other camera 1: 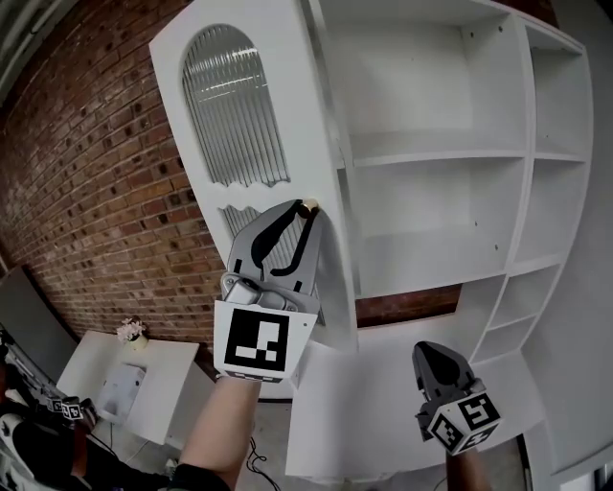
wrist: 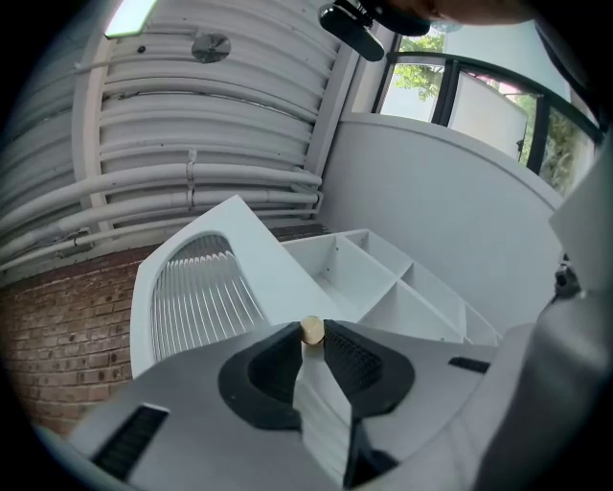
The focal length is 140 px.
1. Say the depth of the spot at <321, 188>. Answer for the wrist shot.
roughly 146.3 cm
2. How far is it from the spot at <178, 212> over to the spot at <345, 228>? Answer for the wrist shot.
roughly 129.7 cm
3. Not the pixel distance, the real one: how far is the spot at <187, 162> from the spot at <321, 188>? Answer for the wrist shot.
roughly 119.8 cm
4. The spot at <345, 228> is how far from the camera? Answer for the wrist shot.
roughly 132.7 cm
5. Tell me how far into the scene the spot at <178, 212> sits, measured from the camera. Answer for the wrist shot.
roughly 68.5 cm
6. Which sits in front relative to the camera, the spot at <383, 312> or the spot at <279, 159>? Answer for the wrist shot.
the spot at <383, 312>
